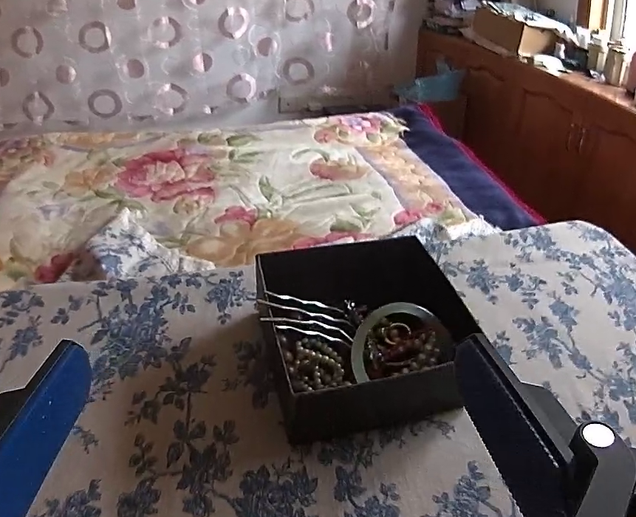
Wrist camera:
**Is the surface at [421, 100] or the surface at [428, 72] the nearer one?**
The surface at [421, 100]

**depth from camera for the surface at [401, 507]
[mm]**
236 millimetres

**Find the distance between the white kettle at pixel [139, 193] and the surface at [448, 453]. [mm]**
Not in frame

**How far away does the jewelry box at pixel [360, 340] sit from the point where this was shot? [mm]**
286 millimetres

